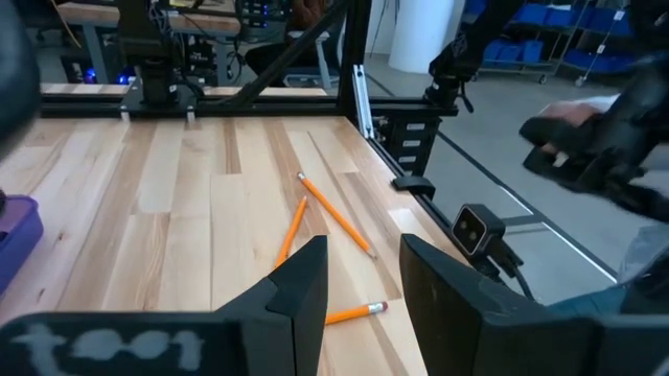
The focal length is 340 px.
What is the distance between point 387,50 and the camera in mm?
4482

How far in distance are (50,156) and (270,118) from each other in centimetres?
34.9

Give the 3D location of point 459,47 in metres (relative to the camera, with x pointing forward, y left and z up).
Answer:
(0.723, -0.263, 0.310)

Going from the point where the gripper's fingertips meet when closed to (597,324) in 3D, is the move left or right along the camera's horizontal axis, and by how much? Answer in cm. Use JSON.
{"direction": "right", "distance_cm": 1.9}

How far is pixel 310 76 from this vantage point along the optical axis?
2.266 m

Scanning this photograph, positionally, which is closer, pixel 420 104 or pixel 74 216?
pixel 74 216

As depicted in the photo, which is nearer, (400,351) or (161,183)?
(400,351)

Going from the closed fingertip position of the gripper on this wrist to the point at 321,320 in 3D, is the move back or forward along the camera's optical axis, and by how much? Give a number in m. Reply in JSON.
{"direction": "back", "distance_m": 0.023}

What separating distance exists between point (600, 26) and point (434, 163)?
13.110ft

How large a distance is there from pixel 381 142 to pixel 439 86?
18.9cm

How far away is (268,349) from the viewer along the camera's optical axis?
0.133 feet

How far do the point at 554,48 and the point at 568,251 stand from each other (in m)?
4.344

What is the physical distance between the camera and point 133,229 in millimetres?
365

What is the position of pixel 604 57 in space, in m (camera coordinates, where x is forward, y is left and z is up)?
(4.693, -3.753, 1.875)

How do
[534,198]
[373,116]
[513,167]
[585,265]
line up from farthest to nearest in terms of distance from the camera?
[513,167]
[534,198]
[585,265]
[373,116]

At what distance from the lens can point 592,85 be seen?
5075mm

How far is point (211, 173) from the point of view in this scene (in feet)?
1.562

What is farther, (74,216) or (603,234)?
(603,234)

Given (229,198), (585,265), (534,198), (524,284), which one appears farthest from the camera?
(534,198)

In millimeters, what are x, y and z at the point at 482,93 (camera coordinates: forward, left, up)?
(4407, -1902, 1284)

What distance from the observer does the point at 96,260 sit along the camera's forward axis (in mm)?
323

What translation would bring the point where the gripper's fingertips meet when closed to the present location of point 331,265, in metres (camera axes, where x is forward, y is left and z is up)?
(0.245, 0.015, -0.059)

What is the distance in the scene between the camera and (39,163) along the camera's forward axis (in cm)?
44.8

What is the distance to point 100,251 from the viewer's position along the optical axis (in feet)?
1.094

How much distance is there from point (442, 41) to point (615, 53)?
8.723 ft

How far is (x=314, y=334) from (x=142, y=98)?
2.227 feet

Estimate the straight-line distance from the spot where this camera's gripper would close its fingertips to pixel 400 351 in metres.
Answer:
0.211
